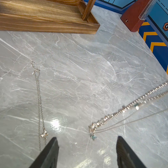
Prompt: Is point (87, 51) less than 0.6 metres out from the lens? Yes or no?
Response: Yes.

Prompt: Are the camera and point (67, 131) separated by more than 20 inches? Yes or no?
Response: No.

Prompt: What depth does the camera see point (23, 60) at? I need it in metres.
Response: Point (23, 60) sits about 0.235 metres away.

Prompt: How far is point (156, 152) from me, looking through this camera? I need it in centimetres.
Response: I'd estimate 27.8 centimetres.

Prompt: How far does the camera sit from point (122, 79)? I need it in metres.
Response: Estimated at 0.354 metres.

